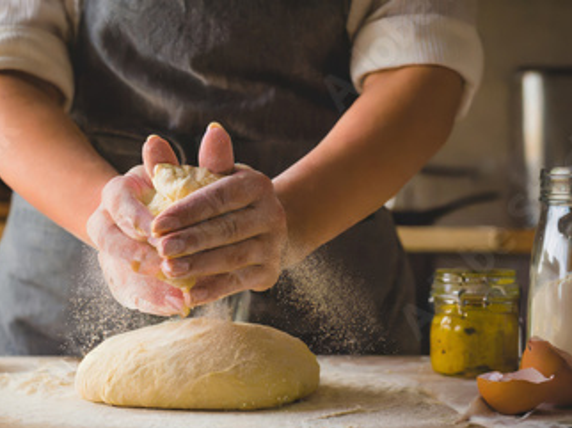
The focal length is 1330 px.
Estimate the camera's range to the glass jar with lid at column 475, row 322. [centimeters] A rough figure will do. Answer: 128 centimeters
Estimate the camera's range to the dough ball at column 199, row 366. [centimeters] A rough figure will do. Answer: 118 centimeters
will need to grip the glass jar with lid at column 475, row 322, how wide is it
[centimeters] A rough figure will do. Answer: 8 centimeters
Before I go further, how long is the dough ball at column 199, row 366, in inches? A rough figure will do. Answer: 9 inches
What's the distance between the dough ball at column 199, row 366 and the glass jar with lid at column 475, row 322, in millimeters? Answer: 292 millimeters
